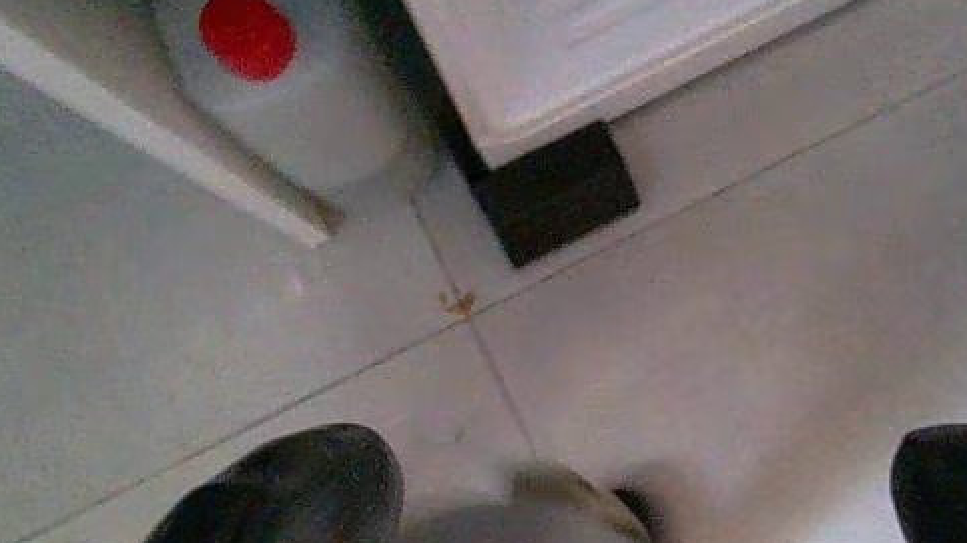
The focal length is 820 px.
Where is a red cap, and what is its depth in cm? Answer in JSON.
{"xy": [261, 49], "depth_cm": 39.8}
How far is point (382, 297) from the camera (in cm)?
61.8
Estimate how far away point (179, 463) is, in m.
0.627
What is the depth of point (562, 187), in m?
0.574
